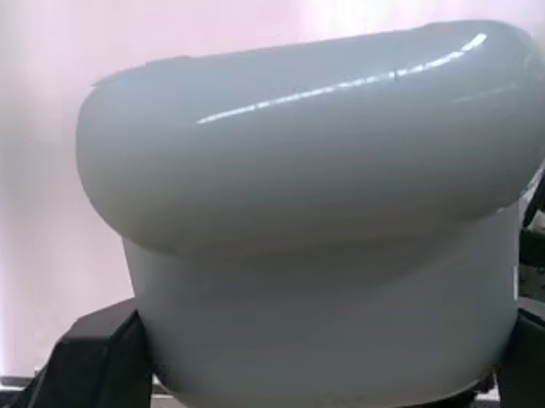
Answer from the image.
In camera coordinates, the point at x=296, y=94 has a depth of 7.2cm.
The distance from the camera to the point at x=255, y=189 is 7.1cm.
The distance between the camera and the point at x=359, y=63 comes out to 7.3cm.
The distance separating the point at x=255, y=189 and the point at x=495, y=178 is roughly 2.5cm.
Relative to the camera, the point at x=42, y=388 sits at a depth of 7.0cm.
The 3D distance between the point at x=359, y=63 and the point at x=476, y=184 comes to 1.8cm.
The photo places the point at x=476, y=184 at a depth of 7.2cm.
